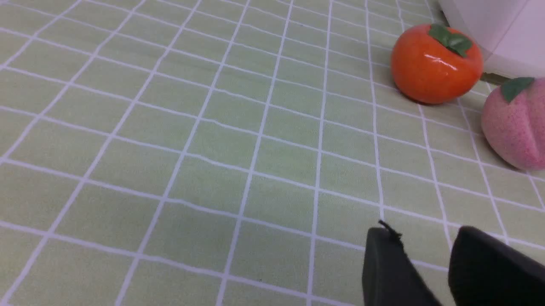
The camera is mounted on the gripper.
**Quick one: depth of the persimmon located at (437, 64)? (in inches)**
Roughly 13.2 in.

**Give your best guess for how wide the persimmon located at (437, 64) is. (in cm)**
Roughly 8.1 cm.

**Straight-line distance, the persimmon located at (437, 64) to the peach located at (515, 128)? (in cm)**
Roughly 8.2 cm.

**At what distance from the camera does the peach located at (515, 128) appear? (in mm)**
Roughly 310 mm.

